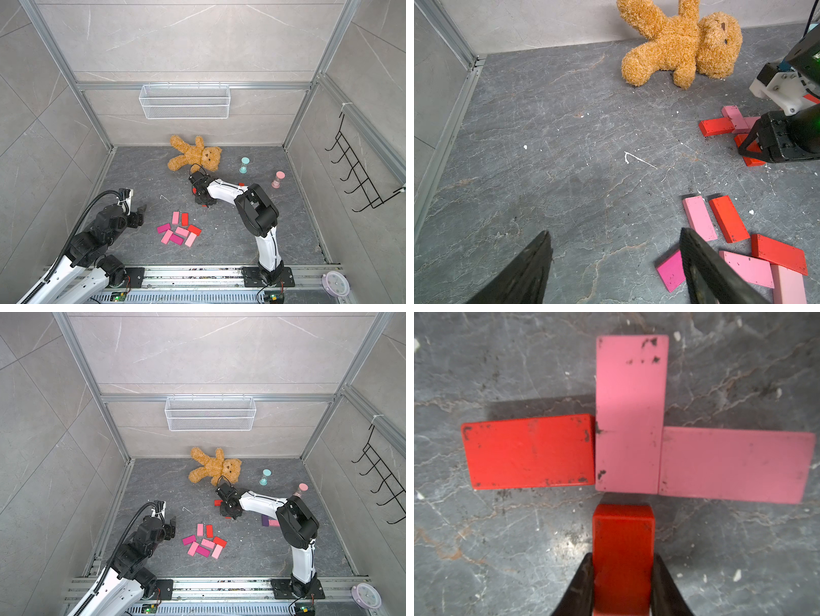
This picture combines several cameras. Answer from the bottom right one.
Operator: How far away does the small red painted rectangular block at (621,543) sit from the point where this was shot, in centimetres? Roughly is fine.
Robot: 8 cm
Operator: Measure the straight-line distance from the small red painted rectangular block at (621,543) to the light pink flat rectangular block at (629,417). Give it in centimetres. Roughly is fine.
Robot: 5 cm
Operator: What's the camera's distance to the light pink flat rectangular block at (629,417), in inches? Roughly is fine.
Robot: 3 in
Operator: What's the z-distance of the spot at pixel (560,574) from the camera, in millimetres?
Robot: 106 mm
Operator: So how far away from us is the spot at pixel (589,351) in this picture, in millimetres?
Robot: 84 mm
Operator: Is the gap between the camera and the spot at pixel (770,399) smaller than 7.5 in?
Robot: yes
